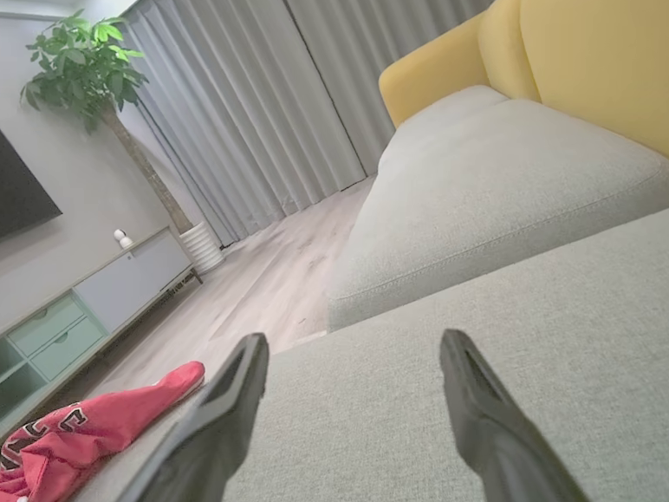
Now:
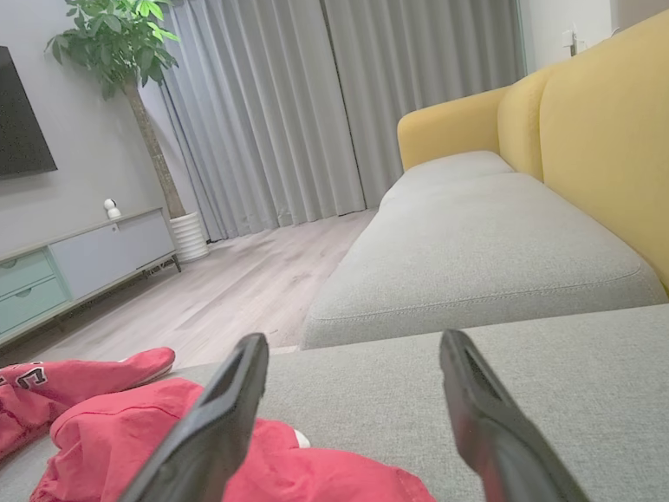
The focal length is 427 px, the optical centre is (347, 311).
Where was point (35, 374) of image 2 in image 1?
[75, 415]
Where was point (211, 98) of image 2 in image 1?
[189, 105]
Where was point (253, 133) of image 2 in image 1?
[238, 130]
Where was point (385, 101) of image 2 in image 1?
[361, 63]
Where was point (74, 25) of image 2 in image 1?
[40, 69]
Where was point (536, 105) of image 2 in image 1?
[516, 22]
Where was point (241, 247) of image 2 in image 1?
[254, 245]
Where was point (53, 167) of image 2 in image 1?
[57, 213]
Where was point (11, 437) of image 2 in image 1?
[67, 481]
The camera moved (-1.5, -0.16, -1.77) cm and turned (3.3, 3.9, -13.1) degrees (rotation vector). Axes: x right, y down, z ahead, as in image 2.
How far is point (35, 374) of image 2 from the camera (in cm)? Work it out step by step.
Match in image 1: (75, 415)
Lens distortion: small
Without the rotation = (75, 415) rotated by (-3.3, -3.9, 13.1) degrees = (8, 375)
Disparity in x = 8 - 35 = -27 px
Pixels from centre = 8 - 347 = -339 px
Depth = (focal length · move right - pixels from centre · move ahead) / disparity = (427 · (-1.5) - (-339) · (-1.77)) / (-27) = (-640.5 - 600.03) / (-27) = -1240.53 / (-27) = 45.9 cm
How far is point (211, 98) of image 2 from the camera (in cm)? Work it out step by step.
Match in image 1: (189, 105)
Lens distortion: small
Without the rotation = (189, 105) rotated by (-3.3, -3.9, 13.1) degrees = (209, 97)
Disparity in x = 209 - 211 = -2 px, too small to triangulate
Depth ≈ 375.1 cm
